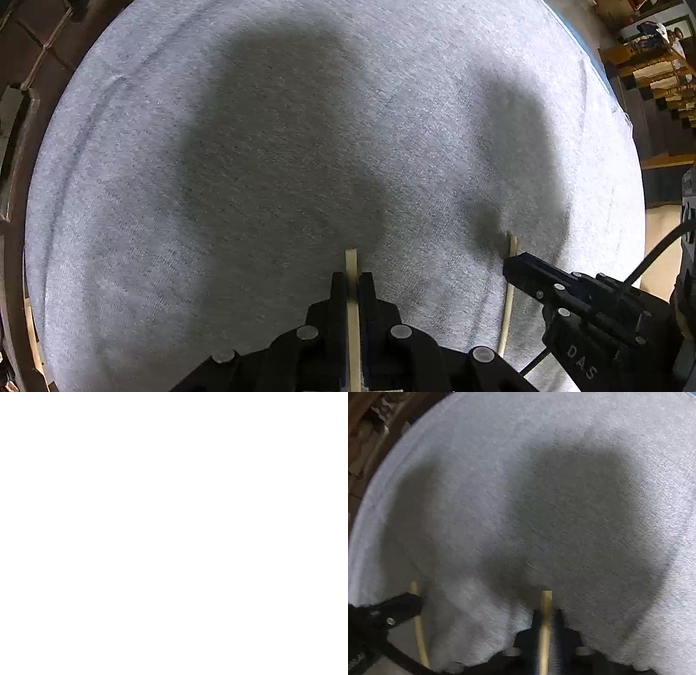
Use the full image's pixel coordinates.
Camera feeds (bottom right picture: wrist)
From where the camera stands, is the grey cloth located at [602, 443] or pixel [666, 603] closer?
pixel [666, 603]
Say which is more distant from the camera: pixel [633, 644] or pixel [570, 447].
pixel [570, 447]
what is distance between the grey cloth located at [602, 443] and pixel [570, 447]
2.7 cm
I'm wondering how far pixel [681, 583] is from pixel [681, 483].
8.2 cm
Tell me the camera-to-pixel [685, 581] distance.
9.3 cm
